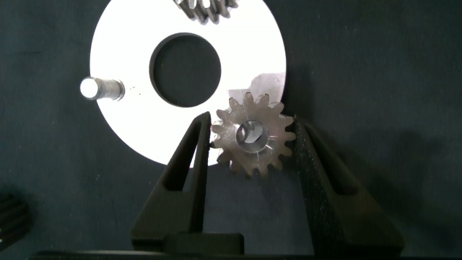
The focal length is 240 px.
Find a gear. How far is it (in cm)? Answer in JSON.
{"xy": [253, 137], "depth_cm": 11.5}
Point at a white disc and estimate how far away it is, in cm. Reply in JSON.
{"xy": [149, 123], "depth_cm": 16.7}
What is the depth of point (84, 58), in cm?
16.9
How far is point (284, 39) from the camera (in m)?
0.158
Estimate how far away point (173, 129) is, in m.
0.166
